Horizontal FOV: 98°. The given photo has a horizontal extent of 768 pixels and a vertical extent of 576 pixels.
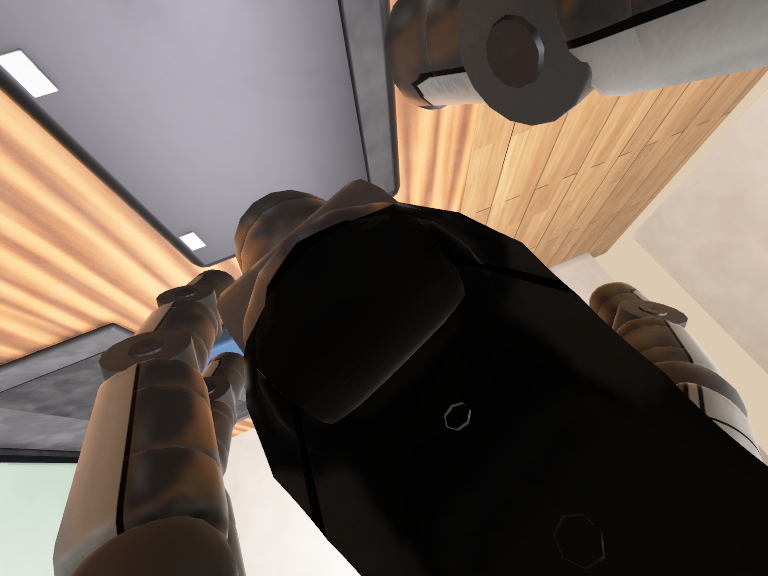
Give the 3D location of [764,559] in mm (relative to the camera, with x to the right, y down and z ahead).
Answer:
(13, 10, 12)

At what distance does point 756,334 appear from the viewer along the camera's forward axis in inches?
118.95

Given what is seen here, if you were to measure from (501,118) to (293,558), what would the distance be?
132.61 inches

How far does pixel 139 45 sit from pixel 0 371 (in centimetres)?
61.2

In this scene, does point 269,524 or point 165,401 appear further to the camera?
point 269,524

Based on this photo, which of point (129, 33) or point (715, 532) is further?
point (129, 33)

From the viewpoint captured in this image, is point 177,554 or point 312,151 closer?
point 177,554

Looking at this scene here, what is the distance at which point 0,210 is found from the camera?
35.1 cm

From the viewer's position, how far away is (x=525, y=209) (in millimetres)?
2405

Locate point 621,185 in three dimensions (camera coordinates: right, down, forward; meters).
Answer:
(1.900, -0.820, 2.694)

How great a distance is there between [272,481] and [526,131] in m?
3.235

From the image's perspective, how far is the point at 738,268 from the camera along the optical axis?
9.693 feet

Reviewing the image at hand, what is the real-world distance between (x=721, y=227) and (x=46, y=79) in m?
4.215

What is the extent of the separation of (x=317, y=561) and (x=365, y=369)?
134.03 inches

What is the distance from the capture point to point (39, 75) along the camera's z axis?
20.4 cm

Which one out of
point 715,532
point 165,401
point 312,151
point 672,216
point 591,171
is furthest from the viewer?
point 672,216

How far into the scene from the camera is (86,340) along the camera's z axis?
0.542 metres

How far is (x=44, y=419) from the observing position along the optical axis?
0.683 meters

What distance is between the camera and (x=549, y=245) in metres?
3.132

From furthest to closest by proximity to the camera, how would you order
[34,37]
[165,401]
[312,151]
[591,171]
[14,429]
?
[591,171] → [14,429] → [312,151] → [34,37] → [165,401]

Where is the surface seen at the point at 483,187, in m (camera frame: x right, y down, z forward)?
(0.589, -0.595, 1.995)

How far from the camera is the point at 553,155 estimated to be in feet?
6.584

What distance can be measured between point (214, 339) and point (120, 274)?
50.0 cm
